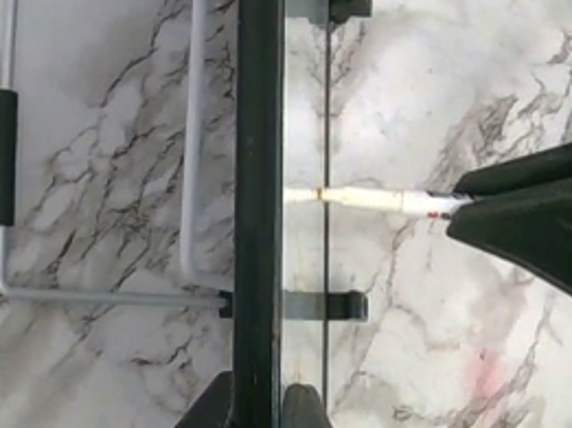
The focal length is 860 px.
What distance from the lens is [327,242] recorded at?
0.421 metres

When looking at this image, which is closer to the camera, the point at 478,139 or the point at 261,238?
the point at 261,238

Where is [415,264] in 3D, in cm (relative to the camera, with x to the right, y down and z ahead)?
(6.9, 2.8, 46.1)

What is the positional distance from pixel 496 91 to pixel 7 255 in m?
0.303

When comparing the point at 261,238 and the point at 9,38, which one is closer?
the point at 261,238

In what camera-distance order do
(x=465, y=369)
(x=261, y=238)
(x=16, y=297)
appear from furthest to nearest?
(x=465, y=369) > (x=16, y=297) > (x=261, y=238)

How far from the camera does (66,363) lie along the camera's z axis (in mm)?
346

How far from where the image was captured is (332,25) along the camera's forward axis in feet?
1.446

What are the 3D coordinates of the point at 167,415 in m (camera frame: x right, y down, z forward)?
(-0.052, 0.088, 0.369)

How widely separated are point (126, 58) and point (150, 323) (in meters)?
0.114

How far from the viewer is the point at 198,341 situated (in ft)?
1.252

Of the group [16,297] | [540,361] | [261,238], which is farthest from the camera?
[540,361]

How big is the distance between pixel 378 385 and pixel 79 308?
0.166m

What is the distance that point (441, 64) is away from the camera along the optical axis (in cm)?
48.6

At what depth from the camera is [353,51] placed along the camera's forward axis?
44.9 centimetres

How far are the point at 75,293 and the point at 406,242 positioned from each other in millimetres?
187

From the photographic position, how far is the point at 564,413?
0.524 meters

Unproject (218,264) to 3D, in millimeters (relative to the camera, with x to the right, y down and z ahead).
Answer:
(-31, 23, 391)

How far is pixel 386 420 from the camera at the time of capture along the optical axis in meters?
0.440

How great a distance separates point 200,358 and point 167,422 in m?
0.032

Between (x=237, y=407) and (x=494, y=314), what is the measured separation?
39.7 cm

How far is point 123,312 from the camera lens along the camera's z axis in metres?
0.362

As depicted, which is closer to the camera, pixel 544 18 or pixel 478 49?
pixel 478 49
